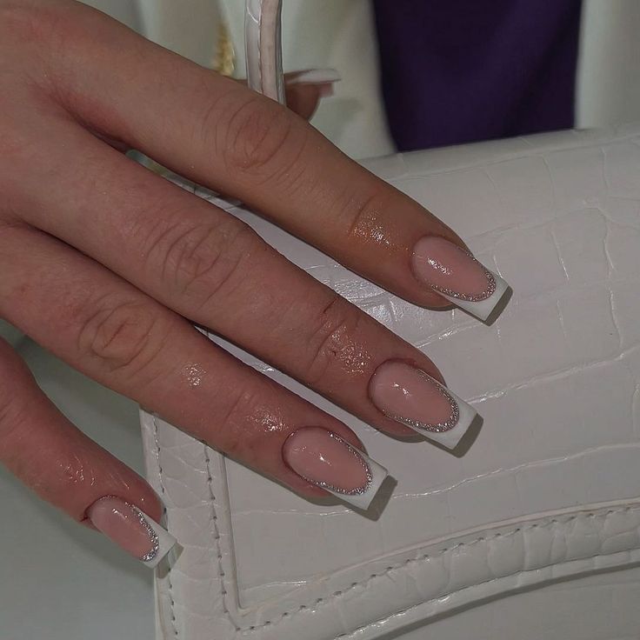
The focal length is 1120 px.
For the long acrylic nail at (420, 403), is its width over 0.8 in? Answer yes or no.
No.
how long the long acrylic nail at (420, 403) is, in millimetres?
20 mm.
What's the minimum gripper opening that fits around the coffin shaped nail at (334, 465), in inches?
0.4 in.
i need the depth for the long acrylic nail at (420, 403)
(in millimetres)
204 mm.
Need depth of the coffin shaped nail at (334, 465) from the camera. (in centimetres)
20.5 cm.
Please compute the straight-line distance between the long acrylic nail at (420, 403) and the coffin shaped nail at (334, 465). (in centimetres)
1.9 cm.
